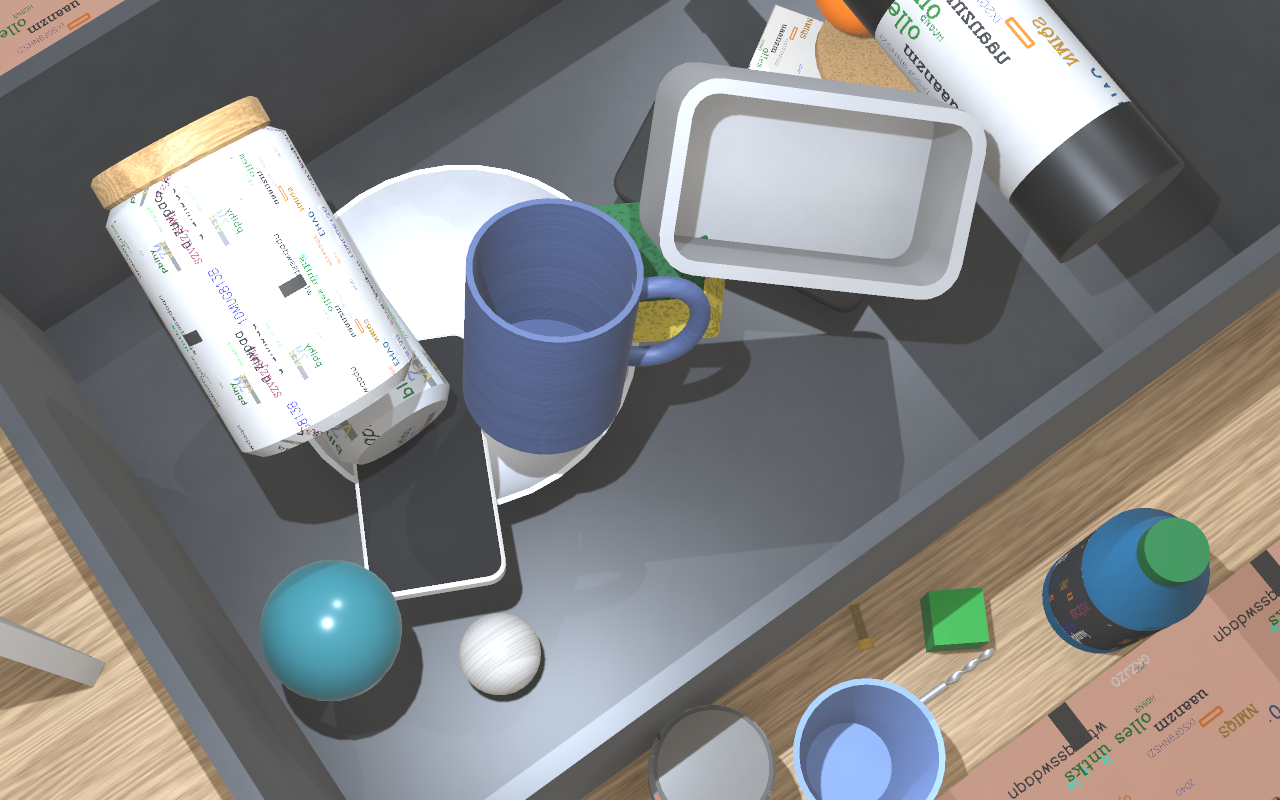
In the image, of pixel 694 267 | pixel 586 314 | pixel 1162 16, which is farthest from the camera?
pixel 1162 16

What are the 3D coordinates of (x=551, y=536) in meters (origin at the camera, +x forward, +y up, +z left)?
(0.903, -0.075, 0.049)

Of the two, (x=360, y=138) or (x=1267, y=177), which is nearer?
(x=1267, y=177)

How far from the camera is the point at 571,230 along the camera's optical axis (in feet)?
2.51

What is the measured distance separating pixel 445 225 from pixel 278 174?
0.23 m

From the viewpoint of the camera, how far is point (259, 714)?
77.9 cm

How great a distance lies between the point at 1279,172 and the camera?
0.86 meters

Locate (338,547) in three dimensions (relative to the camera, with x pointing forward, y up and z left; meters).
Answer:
(0.902, -0.081, 0.165)

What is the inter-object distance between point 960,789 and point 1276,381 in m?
0.94

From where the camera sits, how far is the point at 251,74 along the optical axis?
85.1cm

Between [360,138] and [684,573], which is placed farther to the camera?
[360,138]

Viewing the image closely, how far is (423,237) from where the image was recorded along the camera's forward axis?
0.93m

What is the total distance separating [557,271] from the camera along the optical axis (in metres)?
0.79

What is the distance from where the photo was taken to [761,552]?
35.43 inches

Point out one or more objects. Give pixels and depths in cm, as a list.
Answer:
- cup [868, 745]: 87.0 cm
- jar [253, 278]: 68.8 cm

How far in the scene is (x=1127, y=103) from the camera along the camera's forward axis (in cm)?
80.2

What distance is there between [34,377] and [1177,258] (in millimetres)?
625

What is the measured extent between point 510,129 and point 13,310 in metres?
0.30
